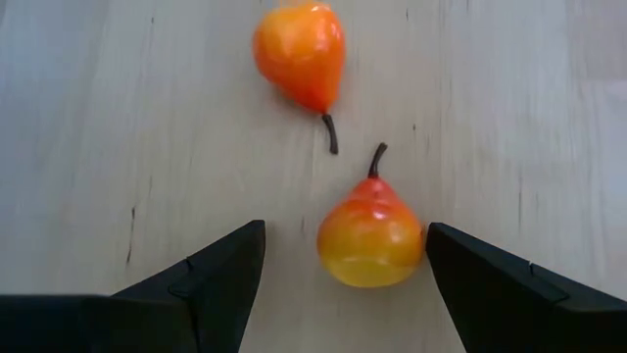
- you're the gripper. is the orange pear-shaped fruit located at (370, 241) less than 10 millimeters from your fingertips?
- no
